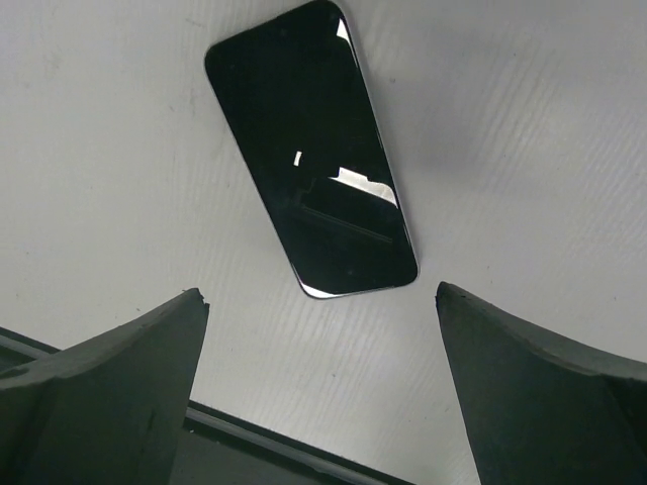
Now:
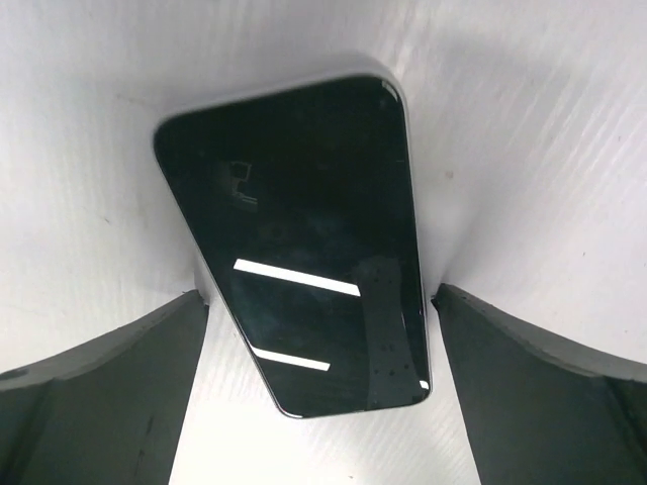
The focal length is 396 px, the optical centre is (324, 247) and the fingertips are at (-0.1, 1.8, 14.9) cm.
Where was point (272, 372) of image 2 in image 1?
[294, 255]
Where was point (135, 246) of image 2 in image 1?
[188, 129]
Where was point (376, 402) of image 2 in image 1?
[375, 282]
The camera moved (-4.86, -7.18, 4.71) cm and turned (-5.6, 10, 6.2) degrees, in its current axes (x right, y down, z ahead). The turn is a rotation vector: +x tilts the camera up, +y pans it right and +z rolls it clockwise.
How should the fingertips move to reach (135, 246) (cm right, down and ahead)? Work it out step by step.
Same point in image 1: (188, 129)
Lens distortion: small
Corrected for the turn = (188, 129) rotated by (5.6, -10, -6.2) degrees = (82, 95)
Parallax in y = 95 − 246 = -151 px
Pixels from centre = 95 − 247 = -152 px
Depth = (focal length × move down − pixels from centre × move ahead) ÷ parallax = (396 × (-7.18) − (-152) × 4.71) ÷ (-151) = (-2843.28 − (-715.92)) ÷ (-151) = -2127.36 ÷ (-151) = 14.1 cm
Right of the camera = (x − centre x) × depth ÷ focal length = (135 − 324) × 14.1 ÷ 396 = -6.7 cm
Down from the camera = (y − centre y) × depth ÷ focal length = (246 − 247) × 14.1 ÷ 396 = 0.0 cm
Offset = (right, down, depth) − fingertips = (-6.7, 0.0, 14.1) − (-0.1, 1.8, 14.9) = (-6.6, -1.8, -0.8) cm
Between the fingers? no
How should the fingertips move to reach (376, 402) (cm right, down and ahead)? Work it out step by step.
Same point in image 1: (375, 282)
Lens distortion: small
Corrected for the turn = (375, 282) rotated by (5.6, -10, -6.2) degrees = (307, 241)
Parallax in y = 241 − 402 = -161 px
Pixels from centre = 241 − 247 = -6 px
Depth = (focal length × move down − pixels from centre × move ahead) ÷ parallax = (396 × (-7.18) − (-6) × 4.71) ÷ (-161) = (-2843.28 − (-28.26)) ÷ (-161) = -2815.02 ÷ (-161) = 17.5 cm
Right of the camera = (x − centre x) × depth ÷ focal length = (376 − 324) × 17.5 ÷ 396 = 2.3 cm
Down from the camera = (y − centre y) × depth ÷ focal length = (402 − 247) × 17.5 ÷ 396 = 6.8 cm
Offset = (right, down, depth) − fingertips = (2.3, 6.8, 17.5) − (-0.1, 1.8, 14.9) = (2.4, 5.0, 2.6) cm
Between the fingers? no
